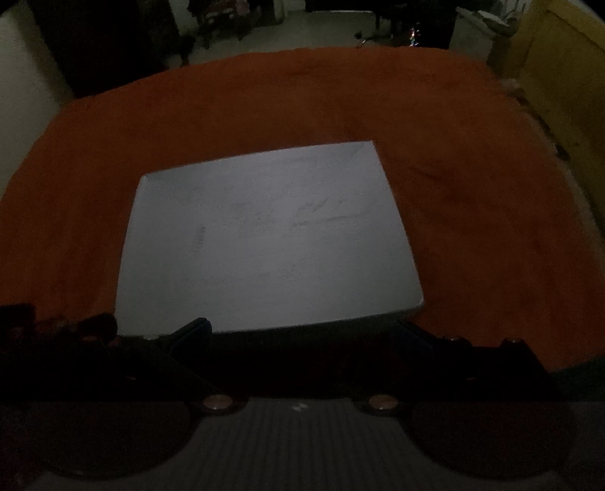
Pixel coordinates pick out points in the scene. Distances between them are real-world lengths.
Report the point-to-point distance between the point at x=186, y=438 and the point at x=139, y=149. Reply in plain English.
The real-world distance between the point at x=186, y=438 and the point at x=139, y=149 is approximately 0.779 m.
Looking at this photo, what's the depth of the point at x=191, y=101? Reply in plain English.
From where the picture was taken, the point at x=191, y=101 is about 0.689 m away.
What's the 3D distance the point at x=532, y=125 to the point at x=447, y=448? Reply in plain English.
The Euclidean distance from the point at x=532, y=125 to the point at x=447, y=448 measures 0.968 m.
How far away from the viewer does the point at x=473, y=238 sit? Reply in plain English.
Judging by eye, the point at x=473, y=238 is 0.446 m from the camera.
